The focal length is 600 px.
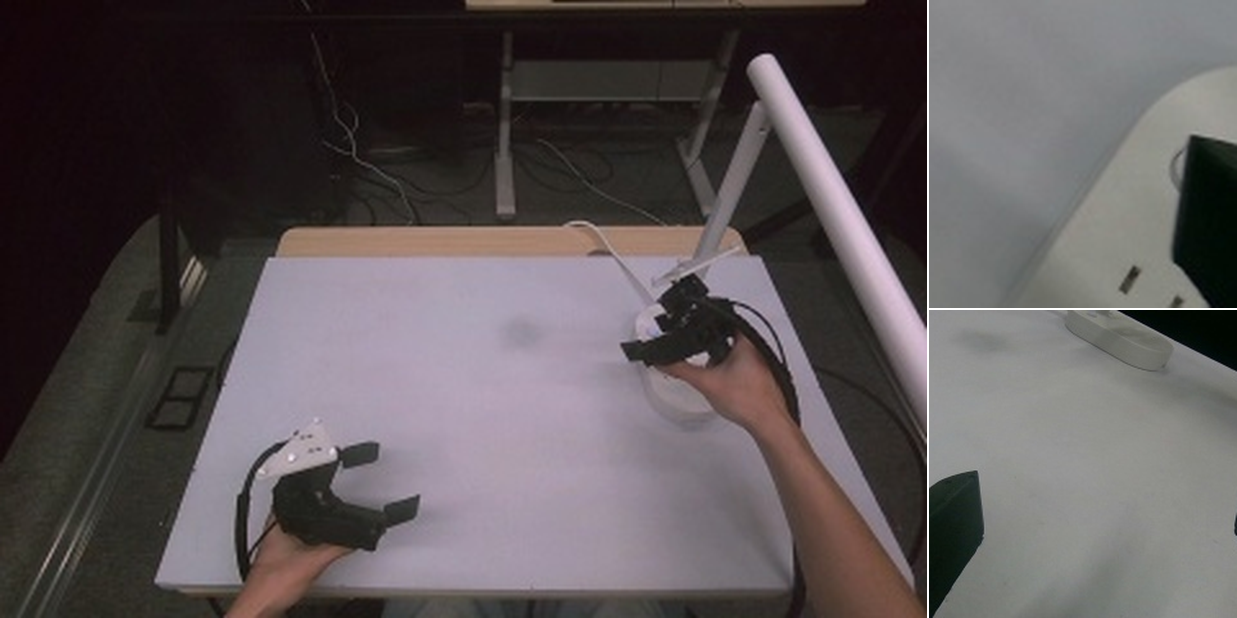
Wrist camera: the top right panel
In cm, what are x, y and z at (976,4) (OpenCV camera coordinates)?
(-3.7, -5.3, 20.7)

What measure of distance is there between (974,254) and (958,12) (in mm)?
84

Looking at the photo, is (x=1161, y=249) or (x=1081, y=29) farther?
(x=1081, y=29)

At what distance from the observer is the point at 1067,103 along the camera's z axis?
204 millimetres

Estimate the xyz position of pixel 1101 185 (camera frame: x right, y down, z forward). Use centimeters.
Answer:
(0.4, 0.8, 16.9)

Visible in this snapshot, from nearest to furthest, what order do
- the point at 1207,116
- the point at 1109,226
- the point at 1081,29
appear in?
the point at 1109,226 < the point at 1207,116 < the point at 1081,29

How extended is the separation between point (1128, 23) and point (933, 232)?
10.0 cm

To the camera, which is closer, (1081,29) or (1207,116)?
(1207,116)

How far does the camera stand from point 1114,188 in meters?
0.169

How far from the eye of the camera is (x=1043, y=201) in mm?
192

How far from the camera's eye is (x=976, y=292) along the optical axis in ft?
0.587

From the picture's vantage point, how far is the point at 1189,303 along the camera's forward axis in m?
0.164

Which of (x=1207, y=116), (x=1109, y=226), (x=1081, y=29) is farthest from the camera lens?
(x=1081, y=29)

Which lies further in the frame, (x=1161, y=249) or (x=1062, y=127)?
(x=1062, y=127)

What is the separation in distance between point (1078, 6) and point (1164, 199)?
81mm

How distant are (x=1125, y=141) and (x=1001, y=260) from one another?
51 millimetres

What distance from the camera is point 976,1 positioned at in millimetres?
207

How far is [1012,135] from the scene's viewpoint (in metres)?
0.196

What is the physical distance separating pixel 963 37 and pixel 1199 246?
0.416 ft

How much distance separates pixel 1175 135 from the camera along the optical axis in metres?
0.181

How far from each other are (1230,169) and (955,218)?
107mm

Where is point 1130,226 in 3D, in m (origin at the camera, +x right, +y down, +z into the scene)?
(0.012, 0.019, 0.166)

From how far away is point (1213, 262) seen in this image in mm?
100
